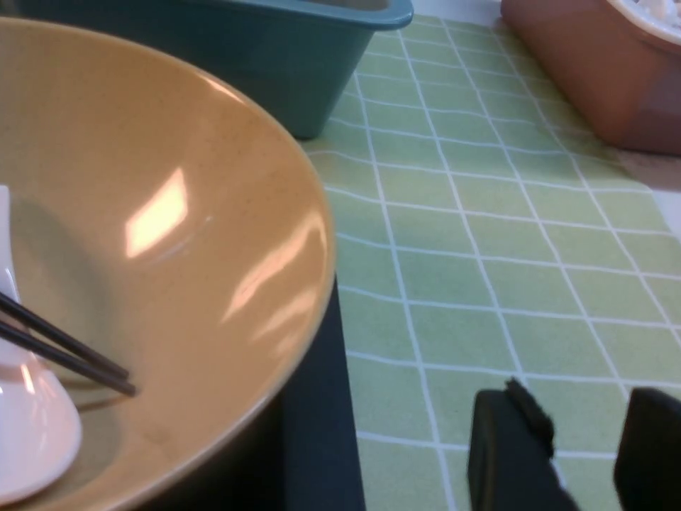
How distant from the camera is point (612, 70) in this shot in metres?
0.461

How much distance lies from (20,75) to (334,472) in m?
0.203

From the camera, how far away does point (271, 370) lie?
0.573 ft

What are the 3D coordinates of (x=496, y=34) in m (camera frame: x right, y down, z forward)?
(0.145, -0.205, 0.606)

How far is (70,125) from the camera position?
0.273m

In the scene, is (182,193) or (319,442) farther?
(182,193)

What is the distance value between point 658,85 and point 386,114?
0.183 m

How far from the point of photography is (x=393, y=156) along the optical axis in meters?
0.414

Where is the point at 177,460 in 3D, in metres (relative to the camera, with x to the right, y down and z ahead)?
(-0.036, 0.045, 0.141)

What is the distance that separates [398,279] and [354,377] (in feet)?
0.230

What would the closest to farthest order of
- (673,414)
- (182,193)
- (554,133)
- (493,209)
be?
(673,414)
(182,193)
(493,209)
(554,133)

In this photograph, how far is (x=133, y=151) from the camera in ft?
0.897

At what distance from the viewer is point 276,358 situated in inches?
7.09

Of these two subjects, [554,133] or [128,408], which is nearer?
[128,408]

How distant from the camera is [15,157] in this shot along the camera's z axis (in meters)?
0.271

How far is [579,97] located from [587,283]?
0.210 meters

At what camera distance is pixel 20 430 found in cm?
20.4

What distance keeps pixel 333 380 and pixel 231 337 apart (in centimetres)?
4.4

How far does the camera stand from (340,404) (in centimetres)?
23.4

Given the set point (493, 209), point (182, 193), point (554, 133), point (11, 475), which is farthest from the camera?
point (554, 133)

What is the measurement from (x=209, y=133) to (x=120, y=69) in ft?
0.152

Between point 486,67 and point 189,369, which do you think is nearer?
point 189,369

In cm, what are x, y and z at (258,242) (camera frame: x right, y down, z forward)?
(-3.0, -0.5, 23.8)
